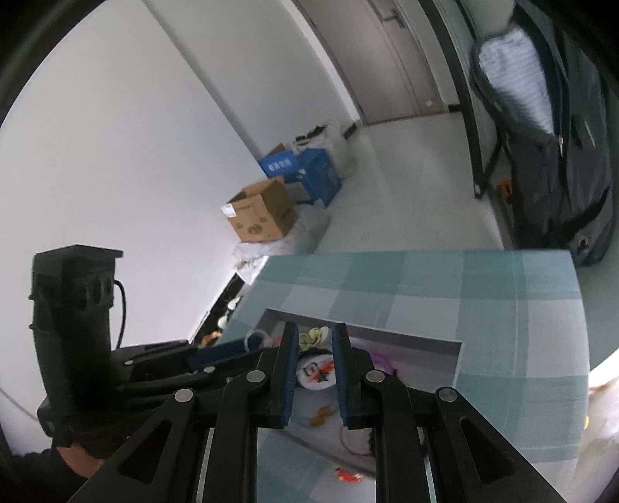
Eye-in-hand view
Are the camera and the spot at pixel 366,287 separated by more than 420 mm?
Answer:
Nope.
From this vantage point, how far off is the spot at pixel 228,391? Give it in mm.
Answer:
69
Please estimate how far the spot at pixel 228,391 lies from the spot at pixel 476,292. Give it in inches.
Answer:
8.9
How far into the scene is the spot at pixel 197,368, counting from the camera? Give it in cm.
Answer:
14.3
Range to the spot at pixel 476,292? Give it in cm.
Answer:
19.6
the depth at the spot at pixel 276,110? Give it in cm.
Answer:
129.4
